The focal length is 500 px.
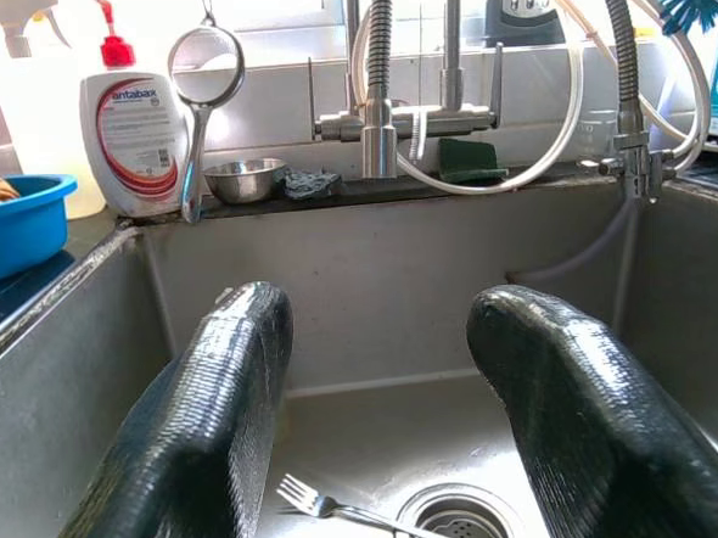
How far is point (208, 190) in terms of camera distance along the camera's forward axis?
1.608ft

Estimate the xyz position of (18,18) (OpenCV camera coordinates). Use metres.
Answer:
(-0.306, -0.225, 0.432)

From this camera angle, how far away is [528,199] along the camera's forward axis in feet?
1.702

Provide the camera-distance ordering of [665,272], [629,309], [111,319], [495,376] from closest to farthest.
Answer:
[495,376] → [111,319] → [665,272] → [629,309]

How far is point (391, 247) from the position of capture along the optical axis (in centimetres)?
51.9

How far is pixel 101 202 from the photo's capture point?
1.548 ft

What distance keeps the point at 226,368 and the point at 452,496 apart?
426 millimetres

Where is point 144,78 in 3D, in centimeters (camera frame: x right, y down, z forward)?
(-19.6, -17.3, 43.8)

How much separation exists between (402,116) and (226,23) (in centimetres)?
24.5

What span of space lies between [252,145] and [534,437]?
47.9 cm

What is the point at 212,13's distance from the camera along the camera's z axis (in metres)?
0.478

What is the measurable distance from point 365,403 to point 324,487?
120mm

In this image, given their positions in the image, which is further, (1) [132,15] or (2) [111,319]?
(1) [132,15]

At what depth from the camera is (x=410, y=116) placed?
1.550 feet

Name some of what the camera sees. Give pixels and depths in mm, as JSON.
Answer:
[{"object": "fork", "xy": [327, 506], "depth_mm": 428}]

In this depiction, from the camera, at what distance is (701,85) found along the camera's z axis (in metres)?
0.409

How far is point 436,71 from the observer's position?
19.65 inches
